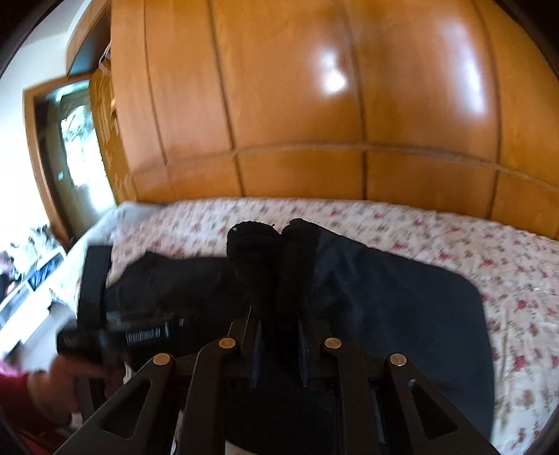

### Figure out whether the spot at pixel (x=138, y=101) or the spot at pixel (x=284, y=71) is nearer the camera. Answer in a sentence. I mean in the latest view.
The spot at pixel (x=284, y=71) is nearer.

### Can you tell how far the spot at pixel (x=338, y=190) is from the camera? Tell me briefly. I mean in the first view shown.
Roughly 56.5 cm from the viewpoint.

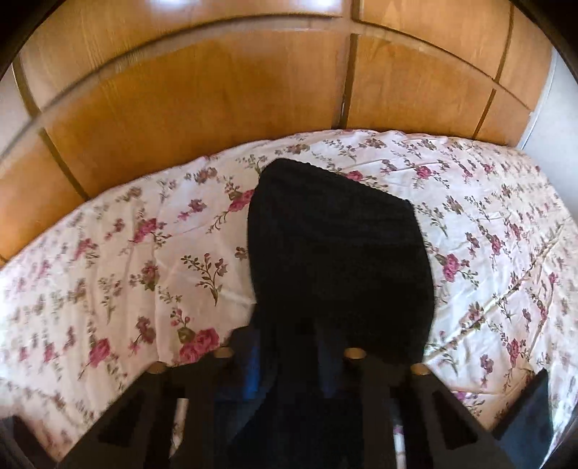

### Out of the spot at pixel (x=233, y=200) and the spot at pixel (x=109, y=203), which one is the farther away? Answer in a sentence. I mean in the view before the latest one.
The spot at pixel (x=109, y=203) is further.

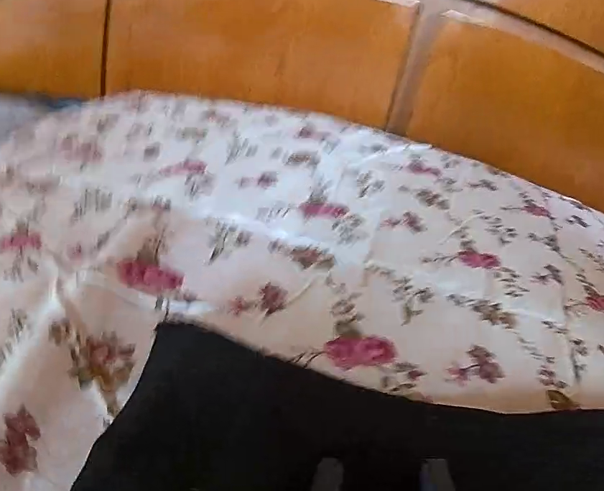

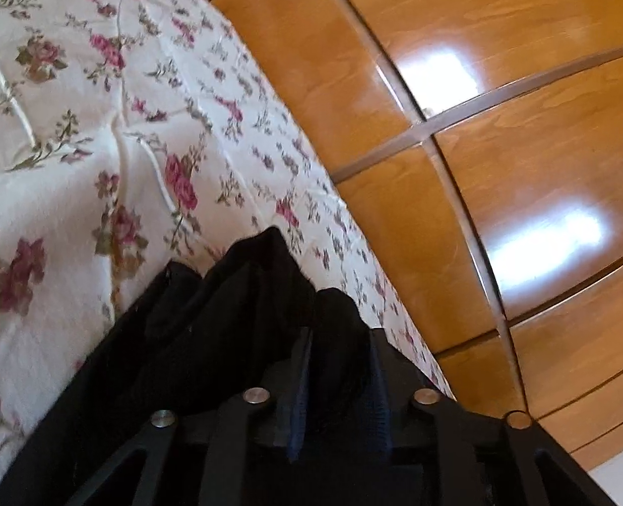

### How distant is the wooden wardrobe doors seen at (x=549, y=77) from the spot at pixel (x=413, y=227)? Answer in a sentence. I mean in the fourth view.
The distance is about 33.9 cm.

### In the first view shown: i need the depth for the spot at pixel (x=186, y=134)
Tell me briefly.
Maybe 67.3 cm.

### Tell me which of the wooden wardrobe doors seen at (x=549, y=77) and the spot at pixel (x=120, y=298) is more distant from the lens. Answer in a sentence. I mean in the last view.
The wooden wardrobe doors seen at (x=549, y=77), it's more distant.

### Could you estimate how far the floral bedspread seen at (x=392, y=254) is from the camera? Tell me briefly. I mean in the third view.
Somewhere near 23.5 cm.

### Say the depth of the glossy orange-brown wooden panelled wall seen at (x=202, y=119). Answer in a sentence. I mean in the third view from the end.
It's roughly 22.3 cm from the lens.

